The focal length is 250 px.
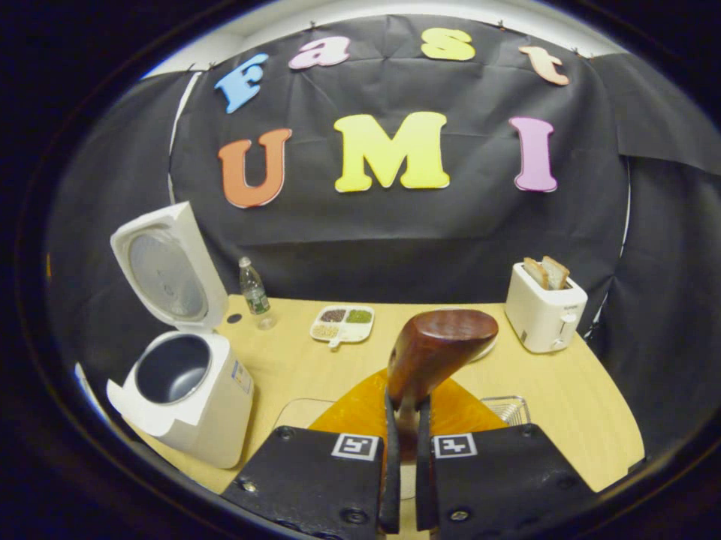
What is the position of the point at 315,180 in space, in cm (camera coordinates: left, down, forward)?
(15.4, -32.7, 72.7)

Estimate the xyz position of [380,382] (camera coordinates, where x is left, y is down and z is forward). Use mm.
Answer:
(-8, 68, 116)

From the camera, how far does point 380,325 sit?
614 millimetres

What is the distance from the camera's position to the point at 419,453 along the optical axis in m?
0.055

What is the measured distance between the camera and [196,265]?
29.9cm

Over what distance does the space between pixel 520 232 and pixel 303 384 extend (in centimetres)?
80.4

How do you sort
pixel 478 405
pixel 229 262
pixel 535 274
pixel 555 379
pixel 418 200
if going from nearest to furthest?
pixel 478 405
pixel 555 379
pixel 535 274
pixel 418 200
pixel 229 262

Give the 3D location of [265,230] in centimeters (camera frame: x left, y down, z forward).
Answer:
(34.4, -15.8, 80.7)

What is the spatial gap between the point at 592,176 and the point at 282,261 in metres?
1.229

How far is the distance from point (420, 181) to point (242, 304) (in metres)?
0.776

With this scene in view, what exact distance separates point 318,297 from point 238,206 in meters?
0.491

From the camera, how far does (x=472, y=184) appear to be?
65.5 cm

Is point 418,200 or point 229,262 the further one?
point 229,262

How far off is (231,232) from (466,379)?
91.9 cm

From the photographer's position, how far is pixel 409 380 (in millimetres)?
79

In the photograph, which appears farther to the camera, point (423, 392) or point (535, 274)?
point (535, 274)

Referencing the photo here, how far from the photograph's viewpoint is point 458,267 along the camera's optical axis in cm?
75.4

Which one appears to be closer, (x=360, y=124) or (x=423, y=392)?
(x=423, y=392)

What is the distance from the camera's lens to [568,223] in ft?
1.979

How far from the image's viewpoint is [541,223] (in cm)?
63.5

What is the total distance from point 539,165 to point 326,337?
892mm

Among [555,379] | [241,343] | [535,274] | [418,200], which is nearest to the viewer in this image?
[555,379]

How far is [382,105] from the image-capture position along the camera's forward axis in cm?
61.4
